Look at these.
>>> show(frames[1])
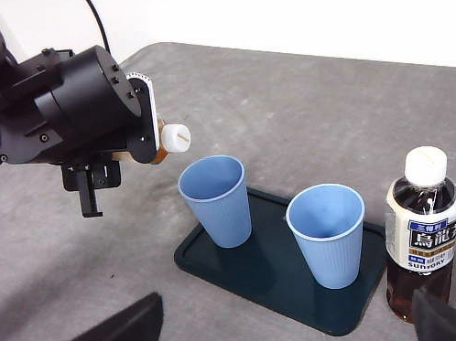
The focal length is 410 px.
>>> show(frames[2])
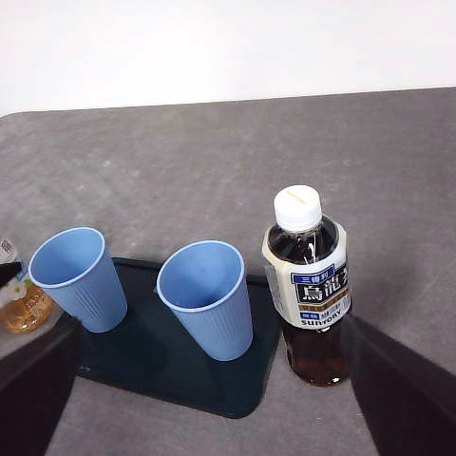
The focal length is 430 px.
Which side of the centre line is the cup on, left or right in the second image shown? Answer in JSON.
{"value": "left"}
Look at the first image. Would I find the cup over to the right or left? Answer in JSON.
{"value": "right"}
